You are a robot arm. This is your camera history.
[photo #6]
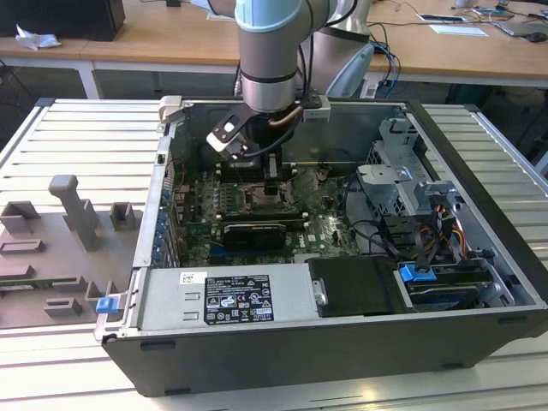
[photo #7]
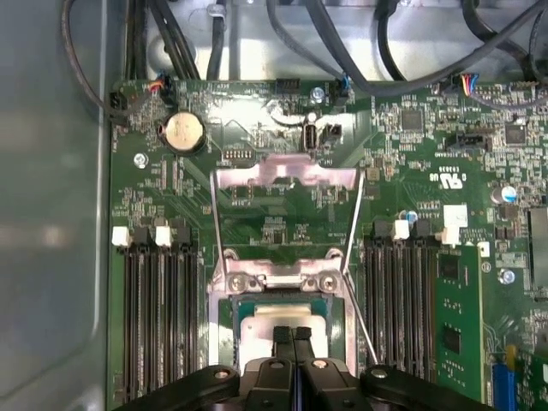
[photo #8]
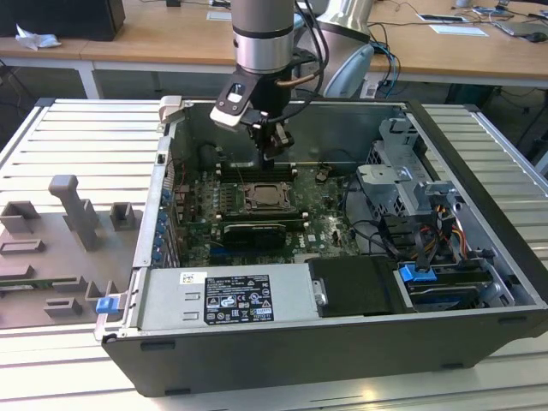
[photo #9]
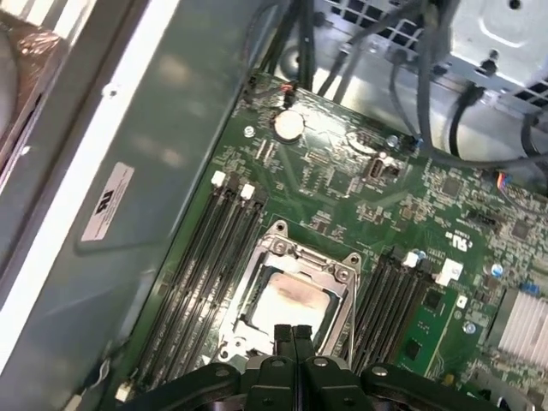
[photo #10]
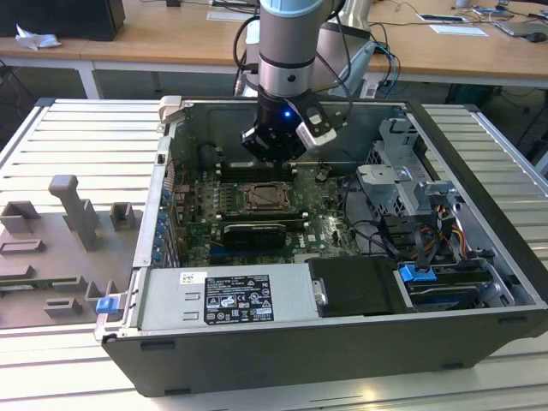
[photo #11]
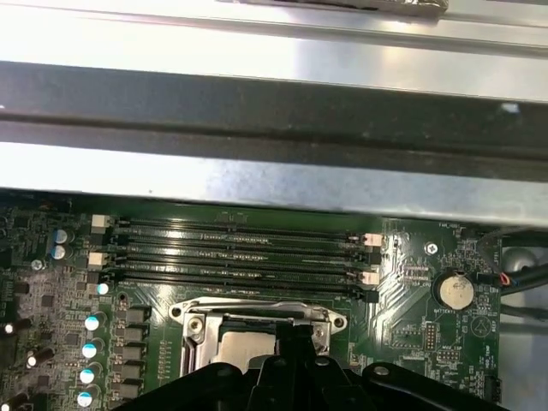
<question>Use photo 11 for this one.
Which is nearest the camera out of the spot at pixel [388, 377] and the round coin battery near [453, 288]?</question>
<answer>Looks like the spot at pixel [388, 377].</answer>
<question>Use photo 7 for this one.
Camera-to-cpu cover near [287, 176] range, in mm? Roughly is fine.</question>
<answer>177 millimeters, roughly.</answer>
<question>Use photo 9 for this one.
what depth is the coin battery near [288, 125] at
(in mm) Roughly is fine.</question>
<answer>The camera is 232 millimeters from the coin battery near [288, 125].</answer>
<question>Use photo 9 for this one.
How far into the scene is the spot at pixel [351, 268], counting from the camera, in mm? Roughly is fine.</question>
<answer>The spot at pixel [351, 268] sits about 229 millimeters away.</answer>
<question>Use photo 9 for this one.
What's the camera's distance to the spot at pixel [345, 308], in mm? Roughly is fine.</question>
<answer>The depth is 229 millimeters.</answer>
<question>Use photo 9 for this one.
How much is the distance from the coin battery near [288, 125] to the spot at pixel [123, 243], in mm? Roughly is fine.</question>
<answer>I get 132 millimeters.</answer>
